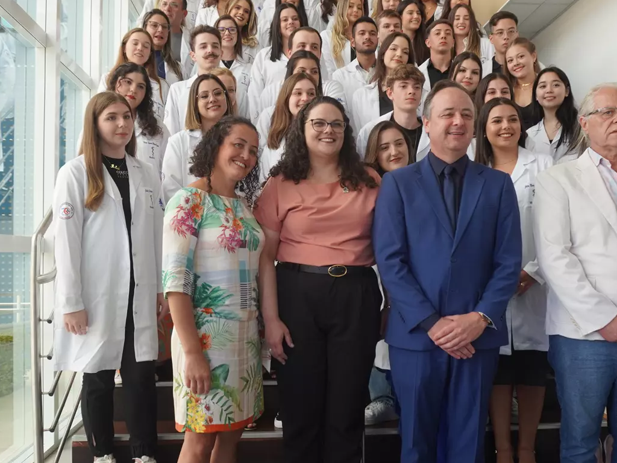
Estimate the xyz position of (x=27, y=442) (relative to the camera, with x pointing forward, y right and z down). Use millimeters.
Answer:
(3813, -1714, 1289)

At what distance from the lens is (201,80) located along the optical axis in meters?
3.40

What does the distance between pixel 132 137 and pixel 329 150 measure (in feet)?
3.48

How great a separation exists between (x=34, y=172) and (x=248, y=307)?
241 centimetres

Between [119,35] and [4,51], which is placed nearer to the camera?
[4,51]

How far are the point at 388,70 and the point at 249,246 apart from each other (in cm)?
228

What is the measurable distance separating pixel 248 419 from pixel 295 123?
3.62 ft

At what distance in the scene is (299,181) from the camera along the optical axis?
2.36 meters

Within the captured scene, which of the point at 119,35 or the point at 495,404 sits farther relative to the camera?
the point at 119,35

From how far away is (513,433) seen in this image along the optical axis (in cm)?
293

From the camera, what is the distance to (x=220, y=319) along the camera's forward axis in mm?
2118

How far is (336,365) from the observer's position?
2.26m

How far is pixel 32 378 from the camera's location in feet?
8.91

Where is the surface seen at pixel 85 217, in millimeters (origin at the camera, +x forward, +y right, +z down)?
(2645, -937, -59)

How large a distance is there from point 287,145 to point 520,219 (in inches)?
45.3

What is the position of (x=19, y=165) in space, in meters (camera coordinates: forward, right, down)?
(3.78, -1.73, -0.39)

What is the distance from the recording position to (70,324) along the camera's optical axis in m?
2.52

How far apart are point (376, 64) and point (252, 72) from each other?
127cm

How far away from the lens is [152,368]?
8.66 feet

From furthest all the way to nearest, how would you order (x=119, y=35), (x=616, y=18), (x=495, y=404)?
(x=119, y=35), (x=616, y=18), (x=495, y=404)

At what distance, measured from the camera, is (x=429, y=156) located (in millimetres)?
2434

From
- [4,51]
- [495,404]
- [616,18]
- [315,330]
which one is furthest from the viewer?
[616,18]

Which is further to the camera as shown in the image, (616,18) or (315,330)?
(616,18)
